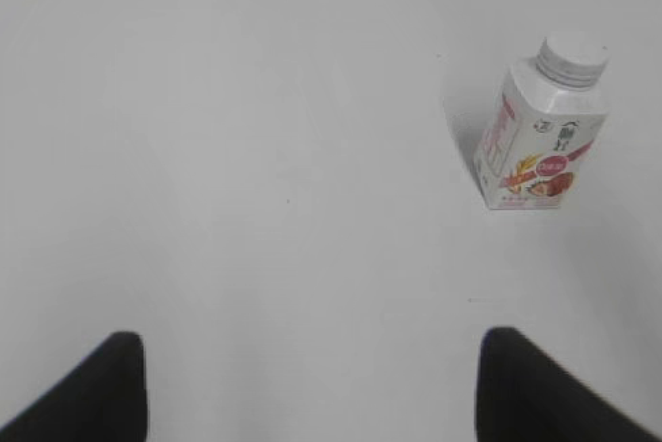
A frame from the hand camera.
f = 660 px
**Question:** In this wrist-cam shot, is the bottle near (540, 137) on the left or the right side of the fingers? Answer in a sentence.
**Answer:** In the photo, the bottle near (540, 137) is found to the right of the gripper.

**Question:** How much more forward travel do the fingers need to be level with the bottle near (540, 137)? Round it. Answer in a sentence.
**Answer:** Projected onto the approach axis, the distance from the fingertips to the bottle near (540, 137) comes to 10 in.

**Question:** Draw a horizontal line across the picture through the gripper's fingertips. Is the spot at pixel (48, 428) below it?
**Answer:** Yes.

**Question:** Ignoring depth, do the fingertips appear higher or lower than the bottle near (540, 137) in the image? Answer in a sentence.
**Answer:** In the image, the fingertips appear lower than the bottle near (540, 137).

